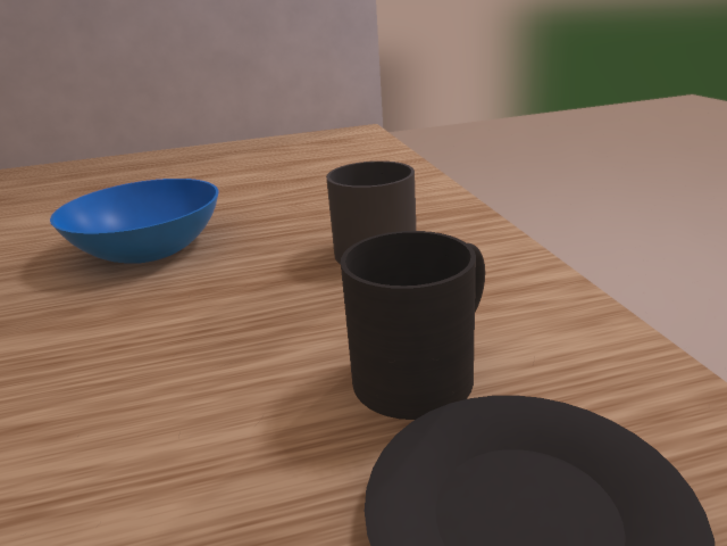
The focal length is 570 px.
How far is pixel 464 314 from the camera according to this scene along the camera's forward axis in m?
0.328

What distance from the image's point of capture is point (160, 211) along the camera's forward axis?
2.186ft

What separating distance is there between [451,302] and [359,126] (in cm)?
83.5

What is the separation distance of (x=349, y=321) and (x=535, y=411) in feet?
0.393

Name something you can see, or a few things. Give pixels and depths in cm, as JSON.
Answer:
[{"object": "mug", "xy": [411, 323], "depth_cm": 31.5}, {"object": "bowl", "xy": [138, 213], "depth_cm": 66.2}]

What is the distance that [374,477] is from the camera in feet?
0.947

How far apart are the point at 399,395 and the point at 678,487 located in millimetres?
149

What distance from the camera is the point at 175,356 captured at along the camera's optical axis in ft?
1.399

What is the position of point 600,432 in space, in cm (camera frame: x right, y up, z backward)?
(12.8, -8.6, -30.7)

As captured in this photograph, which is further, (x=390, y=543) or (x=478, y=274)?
(x=478, y=274)

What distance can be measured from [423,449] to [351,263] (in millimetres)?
120

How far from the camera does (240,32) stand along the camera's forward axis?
0.985 meters

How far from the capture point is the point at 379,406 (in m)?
0.349

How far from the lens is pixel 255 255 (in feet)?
1.913

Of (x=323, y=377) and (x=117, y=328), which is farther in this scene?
(x=117, y=328)

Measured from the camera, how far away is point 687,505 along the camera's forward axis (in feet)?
0.853

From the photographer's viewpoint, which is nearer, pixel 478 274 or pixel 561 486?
pixel 561 486

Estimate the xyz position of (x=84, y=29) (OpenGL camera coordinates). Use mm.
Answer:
(-453, 395, -930)
